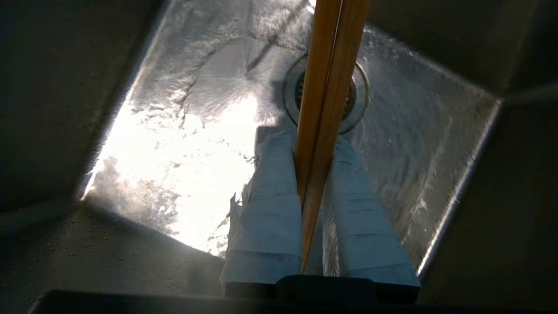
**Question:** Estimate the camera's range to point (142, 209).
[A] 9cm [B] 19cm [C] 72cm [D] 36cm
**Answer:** [D]

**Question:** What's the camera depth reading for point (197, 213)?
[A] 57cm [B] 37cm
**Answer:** [B]

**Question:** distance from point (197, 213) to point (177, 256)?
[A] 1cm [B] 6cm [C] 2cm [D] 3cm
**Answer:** [B]

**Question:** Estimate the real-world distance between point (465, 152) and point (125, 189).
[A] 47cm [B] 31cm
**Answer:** [A]

